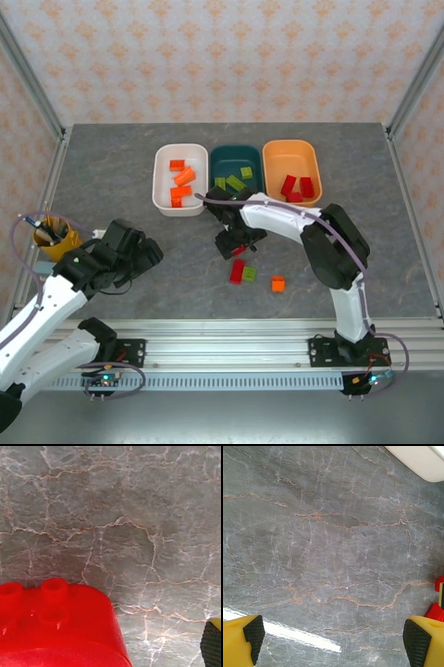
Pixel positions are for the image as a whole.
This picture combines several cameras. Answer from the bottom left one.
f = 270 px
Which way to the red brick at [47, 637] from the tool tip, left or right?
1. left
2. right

1

